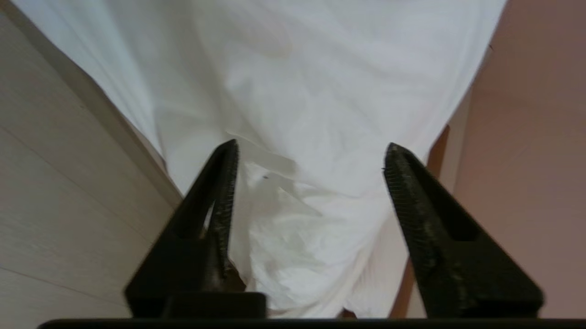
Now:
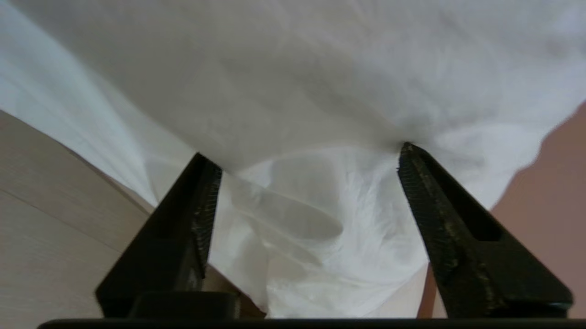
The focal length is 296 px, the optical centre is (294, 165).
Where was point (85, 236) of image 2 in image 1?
[86, 196]
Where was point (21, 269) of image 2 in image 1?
[29, 219]
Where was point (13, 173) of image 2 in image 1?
[30, 129]
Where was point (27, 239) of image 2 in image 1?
[36, 192]
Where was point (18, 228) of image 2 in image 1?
[29, 180]
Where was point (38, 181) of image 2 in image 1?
[49, 139]
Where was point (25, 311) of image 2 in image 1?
[30, 258]
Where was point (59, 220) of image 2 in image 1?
[65, 178]
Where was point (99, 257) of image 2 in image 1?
[97, 219]
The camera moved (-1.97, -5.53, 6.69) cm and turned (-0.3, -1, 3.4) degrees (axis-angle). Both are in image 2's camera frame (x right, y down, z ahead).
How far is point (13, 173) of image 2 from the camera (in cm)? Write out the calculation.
Match in image 1: (30, 129)
Lens distortion: small
With the camera's turn undone = (30, 129) rotated by (0.3, 1, -3.4) degrees = (37, 143)
Parallax in y = 143 − 173 = -30 px
Pixels from centre = 143 − 165 = -22 px
Depth = (focal length × move down − pixels from centre × move ahead) / parallax = (296 × (-5.53) − (-22) × 6.69) / (-30) = (-1636.88 − (-147.18)) / (-30) = -1489.7 / (-30) = 49.7 cm
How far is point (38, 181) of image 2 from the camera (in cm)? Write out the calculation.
Match in image 1: (49, 139)
Lens distortion: small
With the camera's turn undone = (49, 139) rotated by (0.3, 1, -3.4) degrees = (56, 152)
Parallax in y = 152 − 181 = -29 px
Pixels from centre = 152 − 165 = -13 px
Depth = (focal length × move down − pixels from centre × move ahead) / parallax = (296 × (-5.53) − (-13) × 6.69) / (-29) = (-1636.88 − (-86.97)) / (-29) = -1549.91 / (-29) = 53.4 cm
